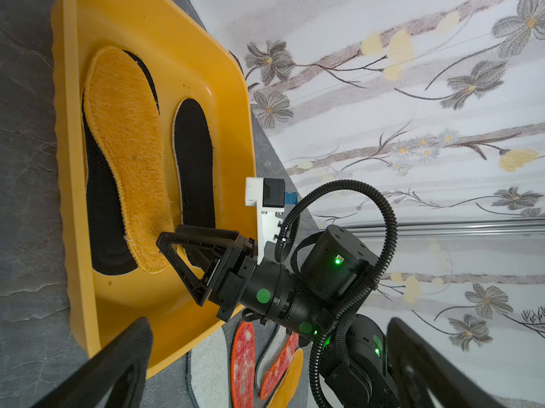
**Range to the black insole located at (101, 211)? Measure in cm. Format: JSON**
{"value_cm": 22.3}

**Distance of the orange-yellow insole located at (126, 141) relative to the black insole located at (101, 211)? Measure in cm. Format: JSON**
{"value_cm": 7.1}

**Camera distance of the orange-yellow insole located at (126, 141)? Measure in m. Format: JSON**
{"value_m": 0.236}

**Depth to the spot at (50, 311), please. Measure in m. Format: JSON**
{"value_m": 0.196}

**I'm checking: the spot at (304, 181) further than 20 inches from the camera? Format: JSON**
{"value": true}

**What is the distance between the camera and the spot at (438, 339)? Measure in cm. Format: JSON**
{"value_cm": 70.1}

